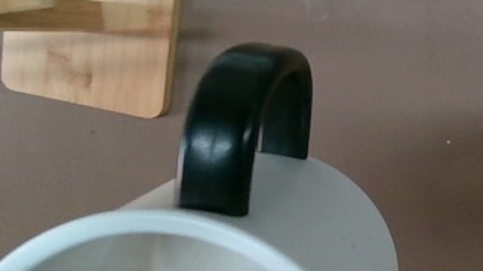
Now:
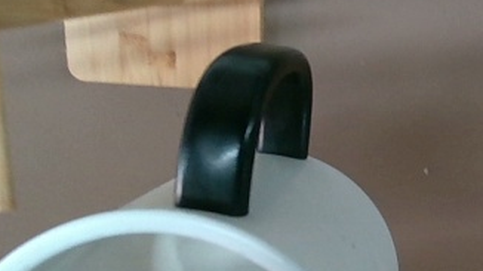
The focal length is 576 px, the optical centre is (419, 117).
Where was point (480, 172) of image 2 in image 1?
hidden
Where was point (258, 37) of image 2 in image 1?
[165, 70]
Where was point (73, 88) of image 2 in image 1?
[3, 96]
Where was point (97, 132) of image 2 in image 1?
[20, 139]
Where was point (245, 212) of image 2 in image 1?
on the gripper
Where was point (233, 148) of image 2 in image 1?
moved
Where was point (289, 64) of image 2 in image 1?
on the gripper
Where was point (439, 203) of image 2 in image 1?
hidden
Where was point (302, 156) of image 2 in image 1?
on the gripper
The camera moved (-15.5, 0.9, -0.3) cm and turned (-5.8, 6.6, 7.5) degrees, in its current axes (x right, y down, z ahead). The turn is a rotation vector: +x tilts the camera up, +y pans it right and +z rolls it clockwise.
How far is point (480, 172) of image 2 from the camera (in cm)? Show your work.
Same point in image 1: hidden, so can't triangulate
Estimated depth ≈ 51.4 cm
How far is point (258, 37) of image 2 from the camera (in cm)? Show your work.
Same point in image 1: (165, 70)
Lens distortion: small
Corrected for the turn = (165, 70) rotated by (5.8, -6.6, -7.5) degrees = (70, 47)
Disparity in x = 70 − 258 = -188 px
Pixels from centre = 70 − 419 = -349 px
Depth = (focal length × move right − pixels from centre × move ahead) / disparity = (576 × (-15.5) − (-349) × (-0.3)) / (-188) = (-8928 − 104.7) / (-188) = -9032.7 / (-188) = 48.0 cm
